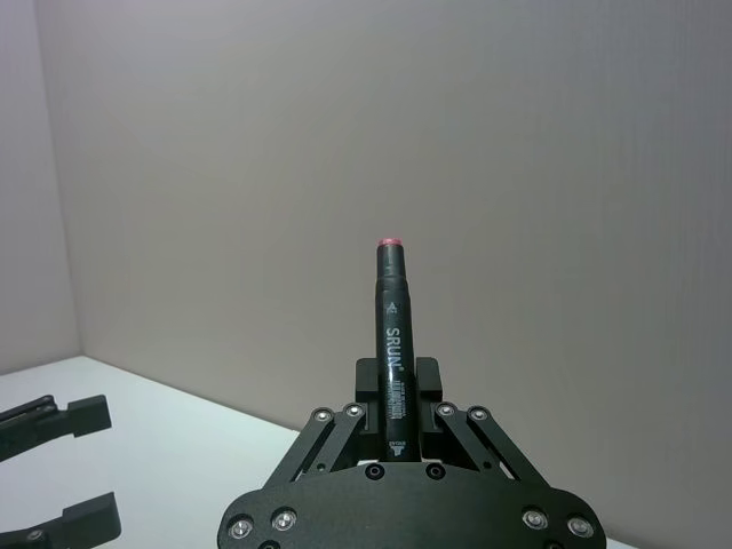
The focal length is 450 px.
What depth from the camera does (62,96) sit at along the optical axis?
731 millimetres

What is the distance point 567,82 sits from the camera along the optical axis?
29.4cm

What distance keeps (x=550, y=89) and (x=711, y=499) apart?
283 millimetres

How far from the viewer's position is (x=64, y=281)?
79.7cm

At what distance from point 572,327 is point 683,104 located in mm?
153

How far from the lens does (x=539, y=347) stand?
0.33 meters

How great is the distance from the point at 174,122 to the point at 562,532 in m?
0.59

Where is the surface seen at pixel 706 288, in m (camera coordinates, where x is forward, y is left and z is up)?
(0.266, -0.202, -0.008)

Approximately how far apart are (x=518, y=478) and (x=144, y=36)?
0.66 m

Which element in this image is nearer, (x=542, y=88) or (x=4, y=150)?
(x=542, y=88)

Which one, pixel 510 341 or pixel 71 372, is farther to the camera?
pixel 71 372

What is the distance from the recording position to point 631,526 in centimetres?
31.2

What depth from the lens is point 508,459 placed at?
131 mm

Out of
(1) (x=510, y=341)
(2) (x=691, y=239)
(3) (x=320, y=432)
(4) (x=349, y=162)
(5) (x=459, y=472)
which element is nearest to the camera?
(5) (x=459, y=472)

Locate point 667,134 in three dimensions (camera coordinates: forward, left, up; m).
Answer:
(0.267, -0.179, 0.084)

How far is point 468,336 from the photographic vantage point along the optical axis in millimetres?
365

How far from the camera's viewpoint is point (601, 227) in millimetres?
295

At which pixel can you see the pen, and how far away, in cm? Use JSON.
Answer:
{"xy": [390, 332], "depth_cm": 16.7}
